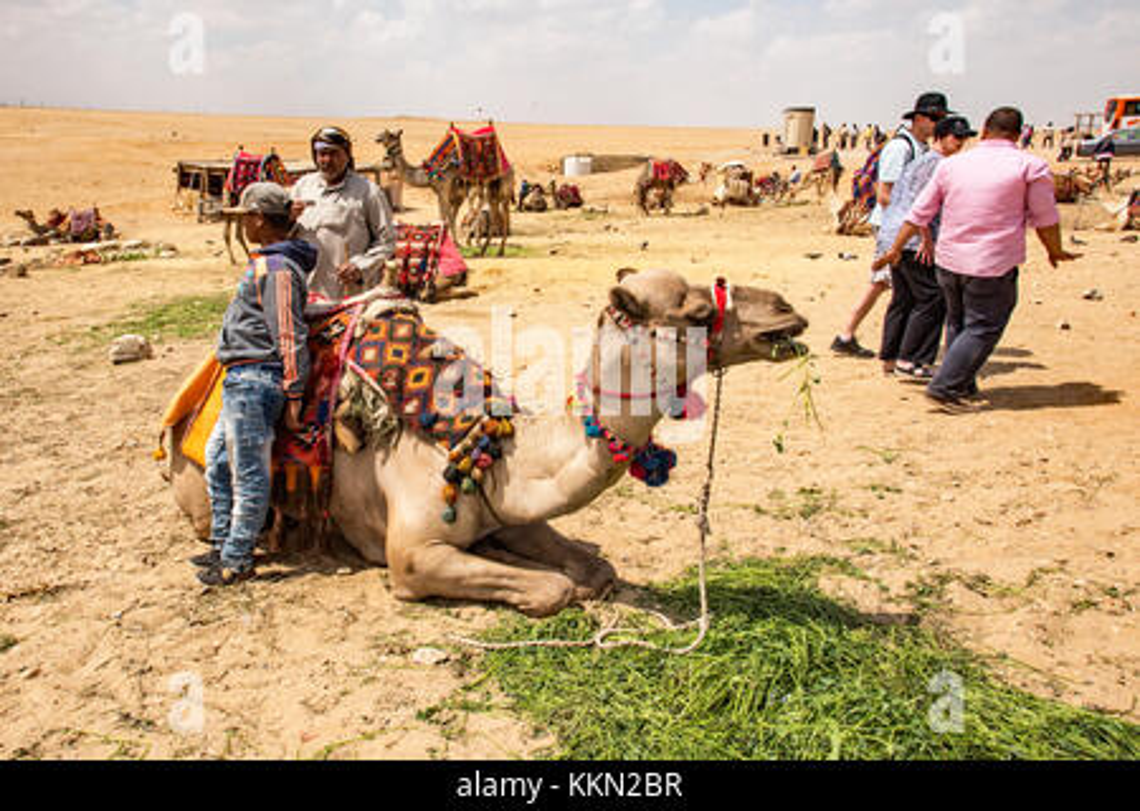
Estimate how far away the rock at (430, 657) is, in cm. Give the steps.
Edge pixels: (410, 656), (449, 656)
True span ≈ 17.2 cm
Apparent span = 449 − 410 = 39 px
Focal length ≈ 800 px
Depth = focal length × true span ÷ apparent span = 800 × 17.2 ÷ 39 = 352.8 cm
